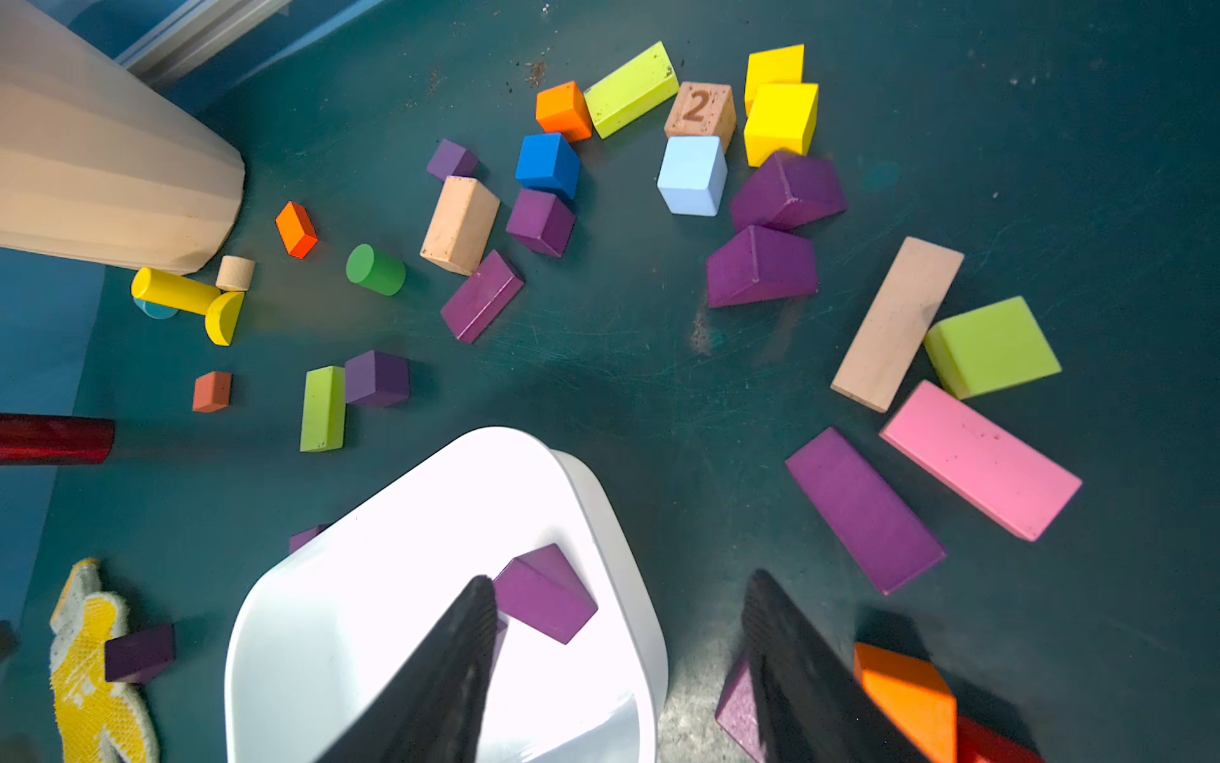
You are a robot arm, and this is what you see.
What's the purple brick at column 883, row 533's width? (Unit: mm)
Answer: I'd estimate 29 mm.
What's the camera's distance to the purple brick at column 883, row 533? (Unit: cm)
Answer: The camera is 18 cm from the purple brick at column 883, row 533.
